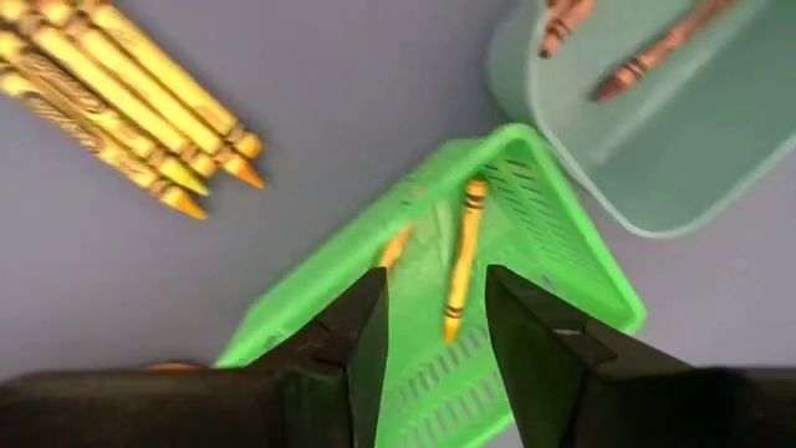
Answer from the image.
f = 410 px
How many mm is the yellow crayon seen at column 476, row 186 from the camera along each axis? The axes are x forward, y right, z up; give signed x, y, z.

(188, 36, 18)

